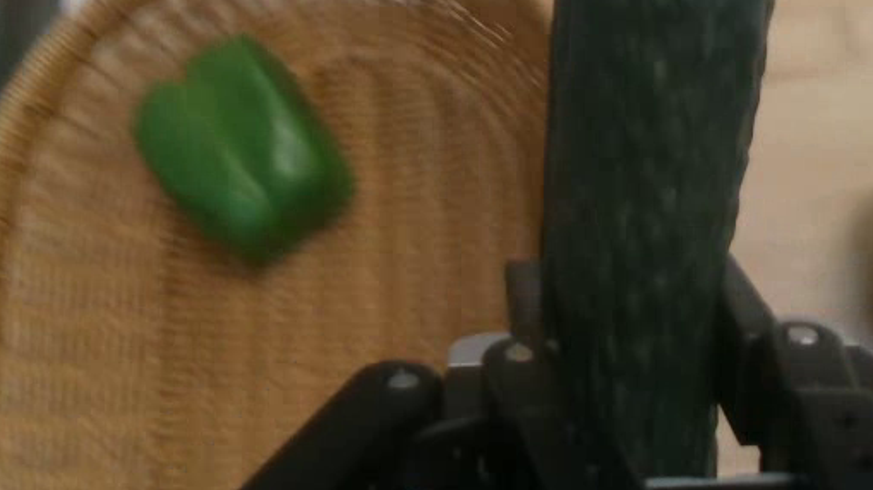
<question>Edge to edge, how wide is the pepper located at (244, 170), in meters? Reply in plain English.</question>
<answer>The span of the pepper located at (244, 170) from edge to edge is 0.065 meters.</answer>
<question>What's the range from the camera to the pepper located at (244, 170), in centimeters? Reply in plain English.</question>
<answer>The pepper located at (244, 170) appears at a camera distance of 39.4 centimeters.</answer>
